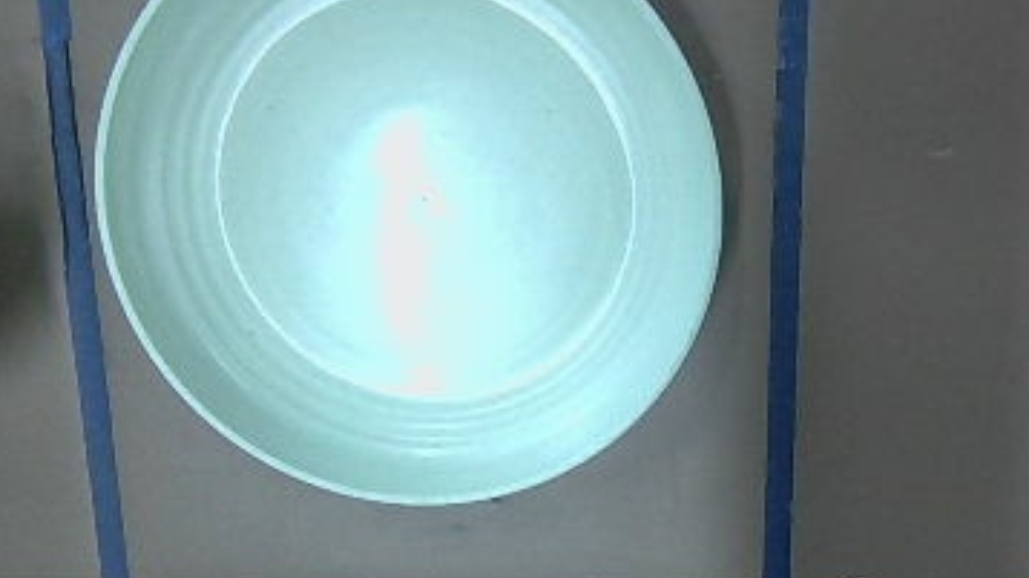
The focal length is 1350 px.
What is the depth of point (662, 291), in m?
0.444
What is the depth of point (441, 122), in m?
0.437
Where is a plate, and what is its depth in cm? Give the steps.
Location: (409, 168)
Edge pixels: (96, 191), (720, 191)
Size in the image = 720 - 96 = 624 px
Physical size ≈ 19.7 cm
Distance = focal length × physical size / size in the image = 1350 × 19.7 / 624 = 42.6 cm
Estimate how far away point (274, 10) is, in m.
0.422
